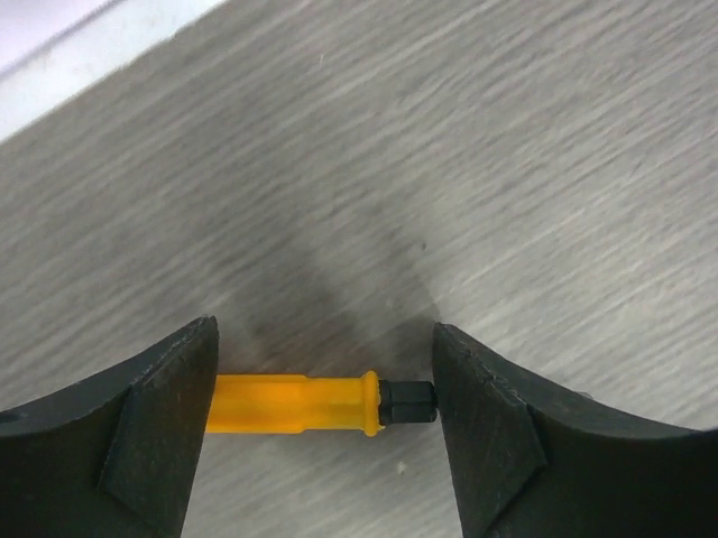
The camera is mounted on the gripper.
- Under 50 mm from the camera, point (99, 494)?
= No
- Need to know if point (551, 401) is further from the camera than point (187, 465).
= No
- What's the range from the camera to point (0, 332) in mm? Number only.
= 148
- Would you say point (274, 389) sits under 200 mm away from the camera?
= Yes
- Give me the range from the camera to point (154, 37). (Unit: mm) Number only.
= 142
